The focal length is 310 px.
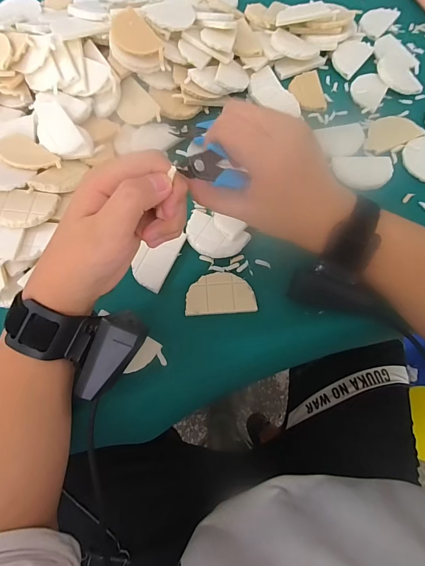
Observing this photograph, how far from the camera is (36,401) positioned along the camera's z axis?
0.731 feet

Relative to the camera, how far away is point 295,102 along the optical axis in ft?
1.313

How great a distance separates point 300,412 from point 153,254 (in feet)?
1.214

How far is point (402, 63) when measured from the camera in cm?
41.5

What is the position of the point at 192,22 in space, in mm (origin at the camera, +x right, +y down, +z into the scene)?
(-25, -333, 397)

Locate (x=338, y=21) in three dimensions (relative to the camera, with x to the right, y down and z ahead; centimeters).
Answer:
(16.9, -35.2, 41.8)

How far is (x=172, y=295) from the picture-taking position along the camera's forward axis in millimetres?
313

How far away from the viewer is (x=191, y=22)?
396mm

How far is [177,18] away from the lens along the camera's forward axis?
0.390 metres

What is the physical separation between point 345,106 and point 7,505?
0.527 meters

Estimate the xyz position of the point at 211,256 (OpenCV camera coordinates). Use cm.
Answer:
(-0.1, -2.7, 32.2)

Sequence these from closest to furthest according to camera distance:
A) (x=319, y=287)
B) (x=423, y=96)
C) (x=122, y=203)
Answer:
(x=122, y=203) < (x=319, y=287) < (x=423, y=96)

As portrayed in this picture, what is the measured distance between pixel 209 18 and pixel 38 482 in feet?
1.755

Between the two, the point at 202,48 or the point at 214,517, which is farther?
the point at 202,48

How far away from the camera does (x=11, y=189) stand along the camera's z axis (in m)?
0.315

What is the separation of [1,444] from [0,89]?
41.0 centimetres

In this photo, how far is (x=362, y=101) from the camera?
398 millimetres

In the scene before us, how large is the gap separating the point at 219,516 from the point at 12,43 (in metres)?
0.585

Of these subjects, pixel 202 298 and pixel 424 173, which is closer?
pixel 202 298

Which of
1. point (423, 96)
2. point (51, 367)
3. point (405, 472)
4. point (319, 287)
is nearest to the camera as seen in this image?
point (51, 367)

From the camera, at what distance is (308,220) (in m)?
0.244

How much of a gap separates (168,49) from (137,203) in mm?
312
